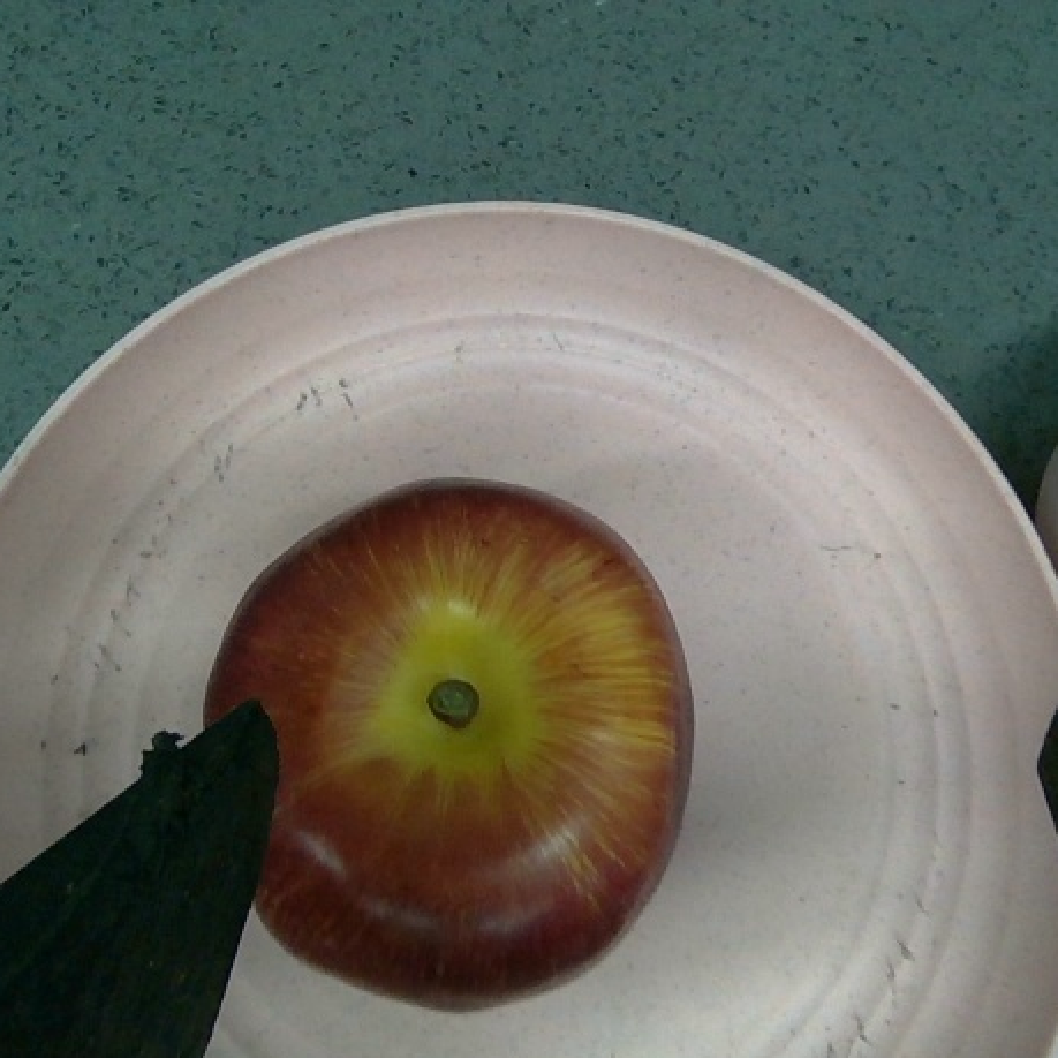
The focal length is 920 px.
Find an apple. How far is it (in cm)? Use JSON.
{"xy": [459, 655], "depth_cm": 12.4}
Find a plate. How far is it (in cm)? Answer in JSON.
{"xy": [858, 934], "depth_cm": 19.4}
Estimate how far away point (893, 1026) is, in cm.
18.7
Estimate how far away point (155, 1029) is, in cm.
7.8
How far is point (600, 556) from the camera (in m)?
0.133
